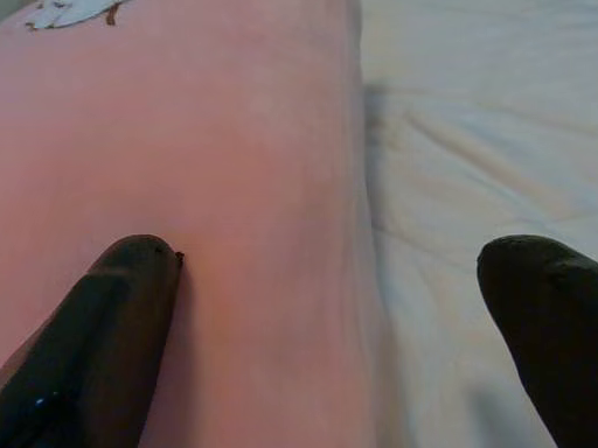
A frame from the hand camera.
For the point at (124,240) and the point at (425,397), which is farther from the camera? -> That's the point at (425,397).
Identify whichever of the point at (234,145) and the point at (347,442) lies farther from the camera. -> The point at (234,145) is the more distant one.
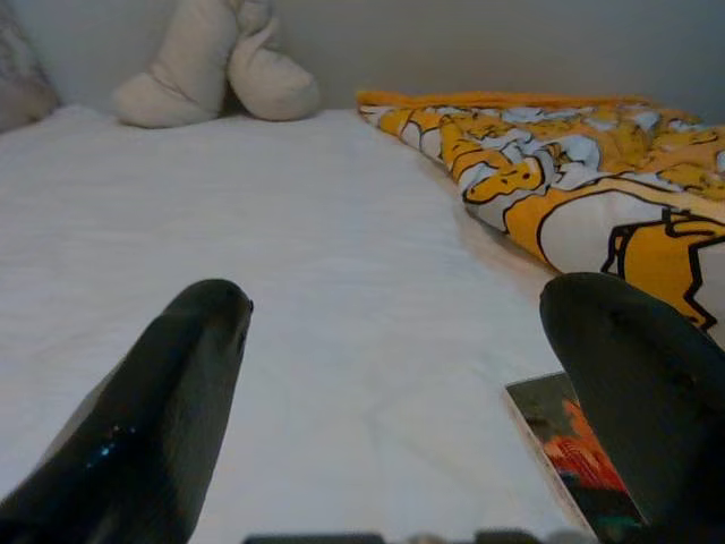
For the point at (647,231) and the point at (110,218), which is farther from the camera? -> That's the point at (110,218).
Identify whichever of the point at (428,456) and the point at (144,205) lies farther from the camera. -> The point at (144,205) is the more distant one.
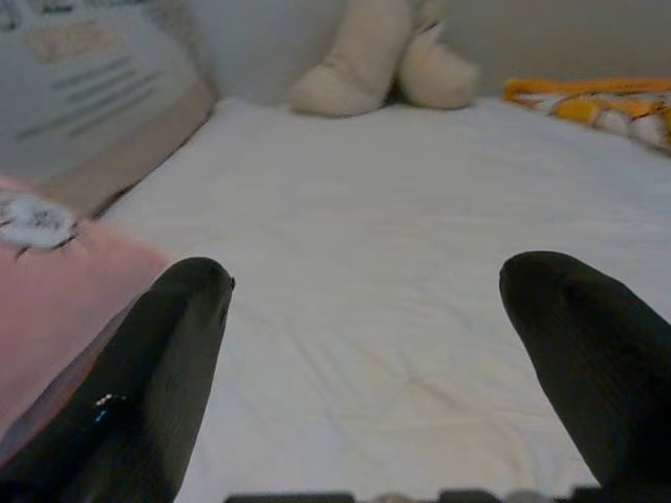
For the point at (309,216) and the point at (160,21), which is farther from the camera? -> That's the point at (160,21).
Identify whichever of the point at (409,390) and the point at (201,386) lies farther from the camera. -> The point at (409,390) is the more distant one.
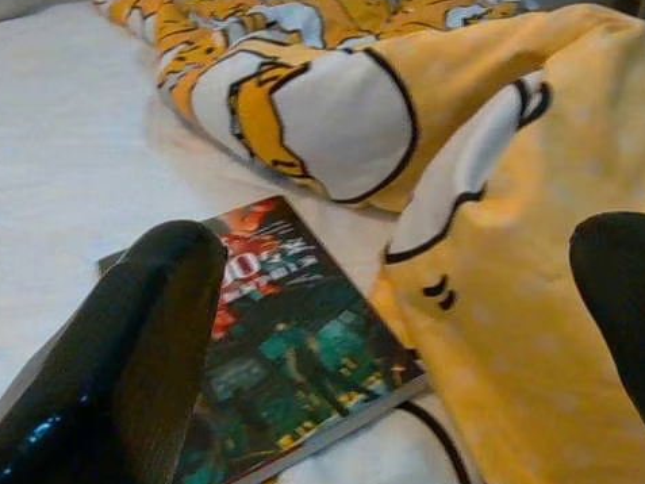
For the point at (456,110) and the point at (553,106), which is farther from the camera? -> That's the point at (456,110).
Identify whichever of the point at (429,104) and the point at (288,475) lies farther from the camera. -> The point at (429,104) is the more distant one.
